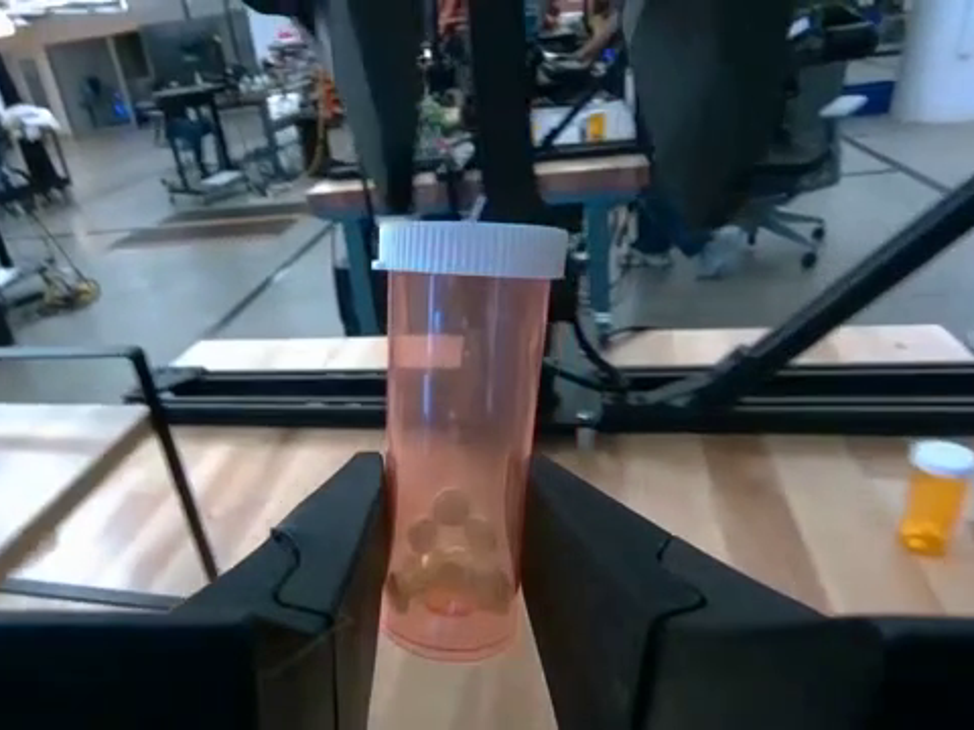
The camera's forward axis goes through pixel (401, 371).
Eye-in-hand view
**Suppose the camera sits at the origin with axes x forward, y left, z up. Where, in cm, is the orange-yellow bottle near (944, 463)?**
(34.1, -28.6, -4.9)

